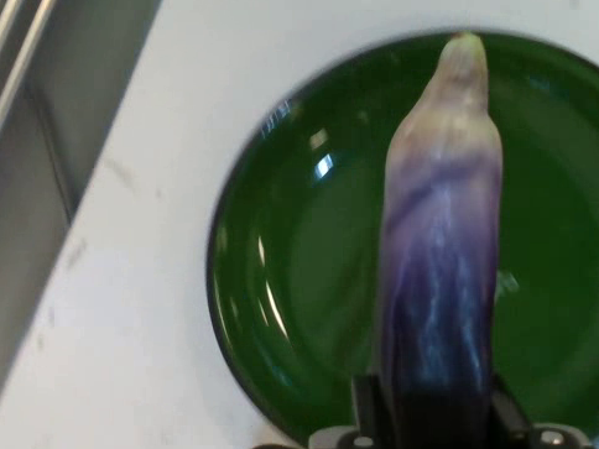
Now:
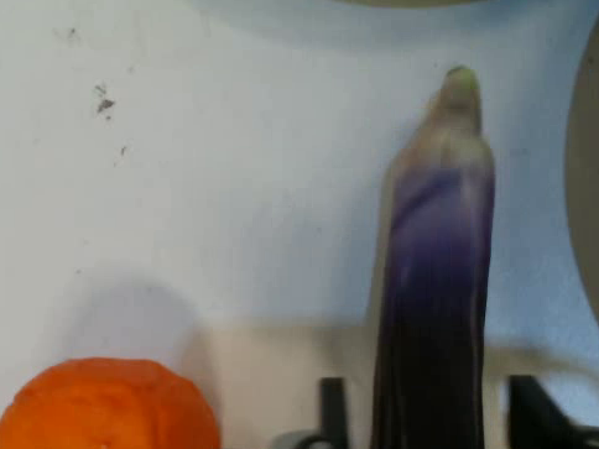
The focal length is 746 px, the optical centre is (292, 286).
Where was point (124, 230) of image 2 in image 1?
out of view
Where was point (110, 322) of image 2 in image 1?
out of view
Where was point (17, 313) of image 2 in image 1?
out of view
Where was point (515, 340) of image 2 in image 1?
out of view
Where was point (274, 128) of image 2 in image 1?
out of view
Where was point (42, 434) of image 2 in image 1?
out of view
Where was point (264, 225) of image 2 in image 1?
out of view
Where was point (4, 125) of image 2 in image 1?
out of view
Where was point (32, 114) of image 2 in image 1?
out of view
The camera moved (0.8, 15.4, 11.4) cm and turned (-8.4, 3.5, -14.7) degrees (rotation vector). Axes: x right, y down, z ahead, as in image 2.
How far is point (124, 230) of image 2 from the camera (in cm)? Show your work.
Match in image 1: out of view, so can't triangulate
Depth by eye ≈ 25.4 cm
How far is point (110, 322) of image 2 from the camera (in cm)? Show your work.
Match in image 1: out of view, so can't triangulate
Depth by eye ≈ 25.0 cm
